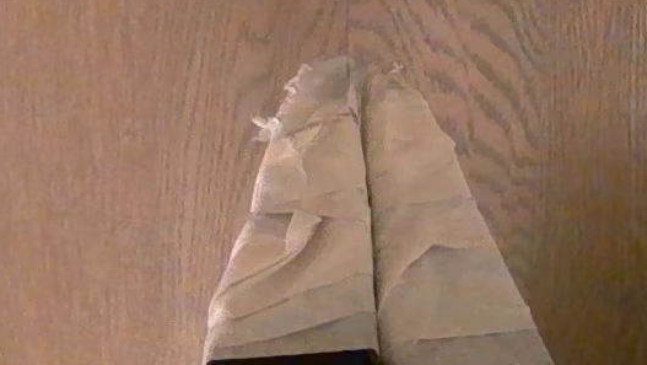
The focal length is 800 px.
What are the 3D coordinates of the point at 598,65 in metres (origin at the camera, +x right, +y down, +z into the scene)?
(0.182, -0.078, 0.541)

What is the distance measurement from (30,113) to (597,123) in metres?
0.389

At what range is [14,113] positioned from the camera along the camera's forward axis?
54.1 centimetres

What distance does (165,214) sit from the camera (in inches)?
22.19

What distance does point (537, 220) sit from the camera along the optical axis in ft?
1.871

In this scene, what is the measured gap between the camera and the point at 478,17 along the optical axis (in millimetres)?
530

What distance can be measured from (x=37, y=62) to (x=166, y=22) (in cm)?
9.4

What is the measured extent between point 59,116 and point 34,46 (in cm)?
5.1

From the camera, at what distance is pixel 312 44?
1.745 feet

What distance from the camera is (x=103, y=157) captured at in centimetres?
55.1

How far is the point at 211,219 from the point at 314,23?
0.508ft

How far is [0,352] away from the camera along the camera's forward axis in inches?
23.31

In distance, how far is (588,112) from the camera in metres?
0.549

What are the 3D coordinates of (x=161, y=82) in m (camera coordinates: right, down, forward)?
(-0.111, -0.068, 0.537)

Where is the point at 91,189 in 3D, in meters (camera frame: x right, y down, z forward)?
(-0.164, 0.005, 0.557)

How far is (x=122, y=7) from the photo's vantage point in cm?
52.2
